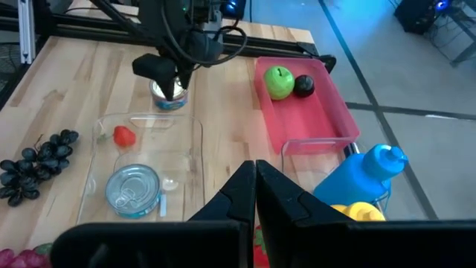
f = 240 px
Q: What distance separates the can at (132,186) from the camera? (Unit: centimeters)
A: 39.8
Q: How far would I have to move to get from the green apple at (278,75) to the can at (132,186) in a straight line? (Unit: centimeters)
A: 39.1
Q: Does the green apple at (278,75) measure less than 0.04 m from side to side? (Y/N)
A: N
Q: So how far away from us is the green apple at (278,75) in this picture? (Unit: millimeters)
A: 573
